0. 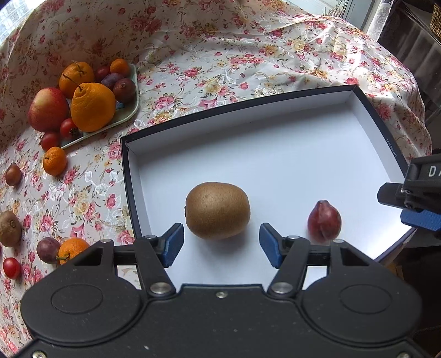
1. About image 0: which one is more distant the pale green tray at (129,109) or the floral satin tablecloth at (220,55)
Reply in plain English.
That would be the floral satin tablecloth.
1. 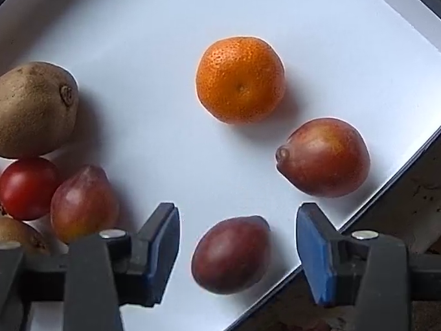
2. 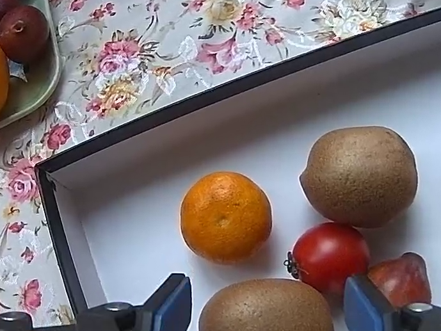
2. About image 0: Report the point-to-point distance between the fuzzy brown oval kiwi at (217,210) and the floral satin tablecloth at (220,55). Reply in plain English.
About 12 inches.
